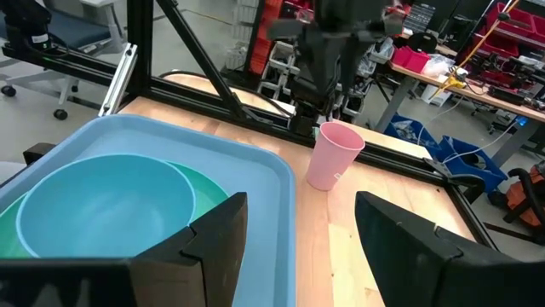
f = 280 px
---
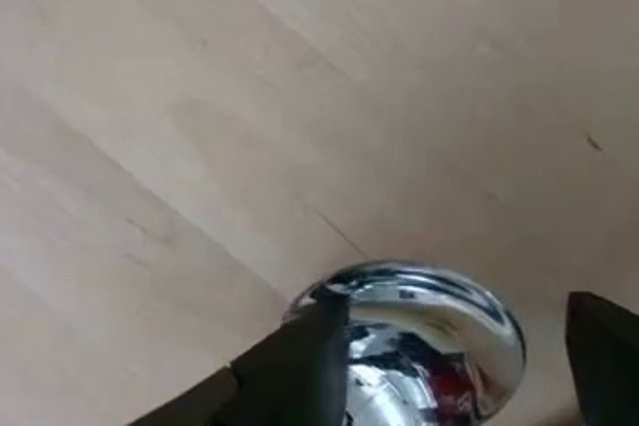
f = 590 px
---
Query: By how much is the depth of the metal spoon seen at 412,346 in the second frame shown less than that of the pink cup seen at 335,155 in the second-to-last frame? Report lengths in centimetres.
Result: 33.7 cm.
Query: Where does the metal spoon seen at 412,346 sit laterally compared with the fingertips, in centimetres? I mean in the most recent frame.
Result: Left 0.8 cm.
